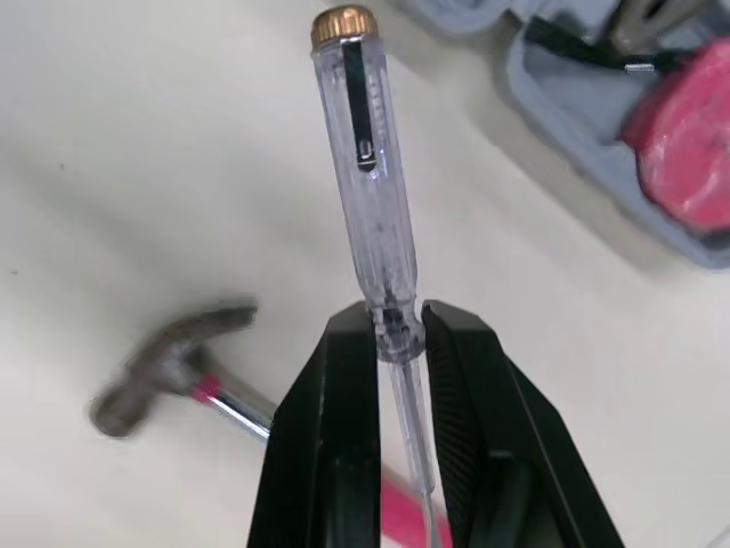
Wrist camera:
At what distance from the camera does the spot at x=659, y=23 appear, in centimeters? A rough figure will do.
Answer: 13
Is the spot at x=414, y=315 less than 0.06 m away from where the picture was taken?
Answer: no
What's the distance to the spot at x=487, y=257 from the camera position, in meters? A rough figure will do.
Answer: 0.17
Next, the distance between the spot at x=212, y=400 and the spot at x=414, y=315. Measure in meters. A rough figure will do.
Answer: 0.11
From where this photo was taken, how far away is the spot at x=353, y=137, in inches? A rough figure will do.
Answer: 3
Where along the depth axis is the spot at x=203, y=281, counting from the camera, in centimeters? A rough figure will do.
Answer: 17
